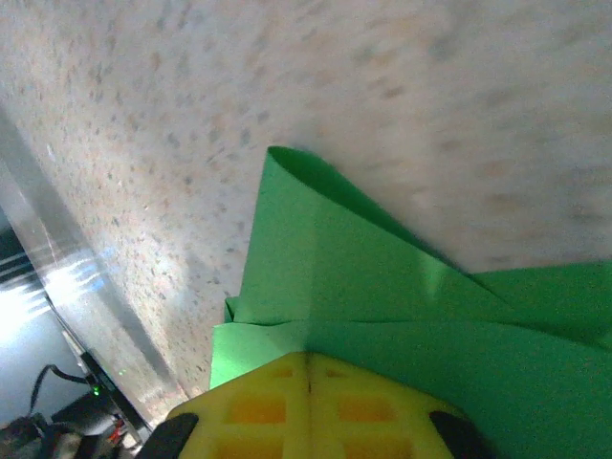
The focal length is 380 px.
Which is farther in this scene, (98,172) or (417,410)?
(98,172)

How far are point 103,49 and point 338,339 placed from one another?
0.10 metres

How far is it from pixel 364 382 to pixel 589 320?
42 millimetres

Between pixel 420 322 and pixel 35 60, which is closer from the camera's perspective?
pixel 420 322

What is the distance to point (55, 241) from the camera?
0.31 meters

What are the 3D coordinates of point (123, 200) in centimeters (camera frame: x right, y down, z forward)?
(-7.1, -1.3, 14.5)

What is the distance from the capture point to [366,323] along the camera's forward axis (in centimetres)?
7.4

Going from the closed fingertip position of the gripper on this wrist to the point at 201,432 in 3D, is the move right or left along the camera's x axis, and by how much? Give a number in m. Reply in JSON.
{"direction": "left", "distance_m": 0.018}

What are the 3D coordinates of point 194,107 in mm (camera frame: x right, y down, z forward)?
(-25, -28, 84)

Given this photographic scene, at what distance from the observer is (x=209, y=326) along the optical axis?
0.14 meters

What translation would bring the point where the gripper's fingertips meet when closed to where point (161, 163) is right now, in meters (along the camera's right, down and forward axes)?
(-0.044, -0.055, 0.015)

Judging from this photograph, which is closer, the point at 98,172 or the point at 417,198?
the point at 417,198

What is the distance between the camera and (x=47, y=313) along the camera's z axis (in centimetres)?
68.2

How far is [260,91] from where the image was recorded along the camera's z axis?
67 millimetres

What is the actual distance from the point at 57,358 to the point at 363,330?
0.83m

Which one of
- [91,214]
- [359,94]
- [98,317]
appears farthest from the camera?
[98,317]

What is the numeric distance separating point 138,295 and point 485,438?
0.17 meters

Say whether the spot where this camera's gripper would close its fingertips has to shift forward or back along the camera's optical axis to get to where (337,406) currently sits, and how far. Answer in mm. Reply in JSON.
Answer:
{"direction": "back", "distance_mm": 28}

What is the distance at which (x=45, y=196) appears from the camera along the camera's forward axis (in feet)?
0.85

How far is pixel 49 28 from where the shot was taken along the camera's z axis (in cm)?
12.5

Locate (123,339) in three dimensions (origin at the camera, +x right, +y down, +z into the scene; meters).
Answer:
(-0.135, 0.078, 0.274)

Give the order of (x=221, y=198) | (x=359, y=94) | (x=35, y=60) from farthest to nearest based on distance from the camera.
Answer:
(x=35, y=60), (x=221, y=198), (x=359, y=94)

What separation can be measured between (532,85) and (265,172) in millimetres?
47

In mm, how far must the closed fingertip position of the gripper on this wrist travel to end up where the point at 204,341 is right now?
69

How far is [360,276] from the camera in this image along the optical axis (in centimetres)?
6.9

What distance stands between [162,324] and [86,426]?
1.205ft

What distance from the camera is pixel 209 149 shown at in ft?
0.28
